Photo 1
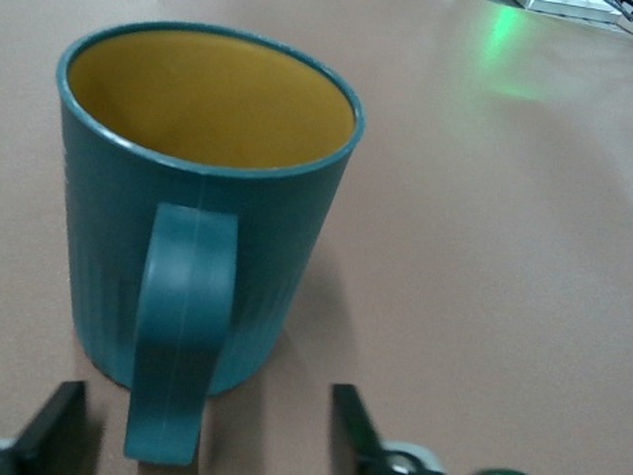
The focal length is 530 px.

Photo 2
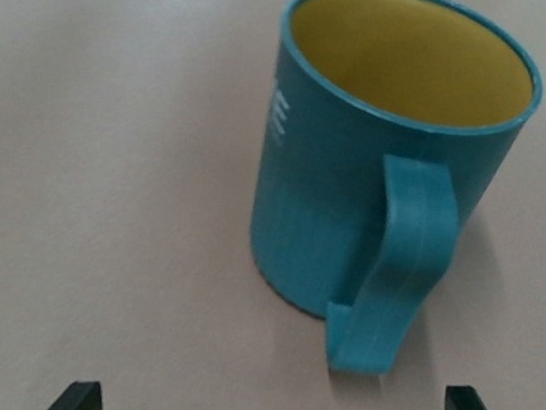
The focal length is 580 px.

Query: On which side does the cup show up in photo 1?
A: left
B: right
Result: A
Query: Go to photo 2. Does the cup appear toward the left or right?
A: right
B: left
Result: A
